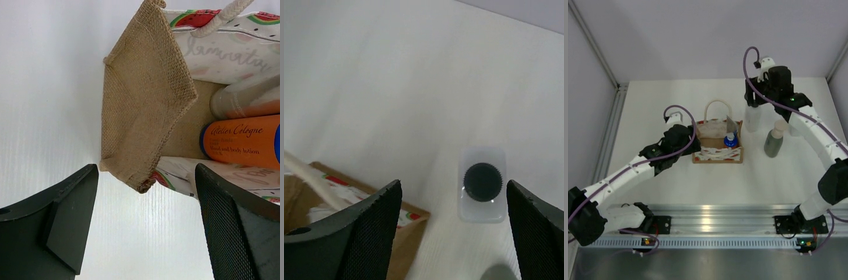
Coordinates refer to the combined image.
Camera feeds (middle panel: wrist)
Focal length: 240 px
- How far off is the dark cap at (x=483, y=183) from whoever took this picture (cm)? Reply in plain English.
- The estimated depth of the dark cap at (x=483, y=183) from the camera is 21.3cm.
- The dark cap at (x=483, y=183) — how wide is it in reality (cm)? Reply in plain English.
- The breadth of the dark cap at (x=483, y=183) is about 3.4cm.
